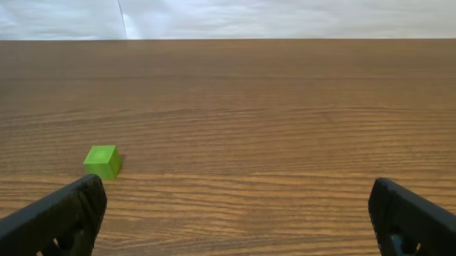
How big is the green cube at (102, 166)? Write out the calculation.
Actual size ≈ 3.7 cm
Edges: (102, 145), (102, 180)
Size in pixels = 180 − 145 = 35 px
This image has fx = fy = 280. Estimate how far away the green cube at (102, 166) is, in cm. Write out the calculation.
Depth = focal length × actual size ÷ size in pixels = 280 × 3.7 ÷ 35 = 29.6 cm
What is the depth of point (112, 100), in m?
0.42
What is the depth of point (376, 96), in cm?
42.8
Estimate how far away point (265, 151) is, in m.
0.33
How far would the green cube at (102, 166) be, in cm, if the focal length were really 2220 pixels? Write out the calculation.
Depth = focal length × actual size ÷ size in pixels = 2220 × 3.7 ÷ 35 = 234.7 cm
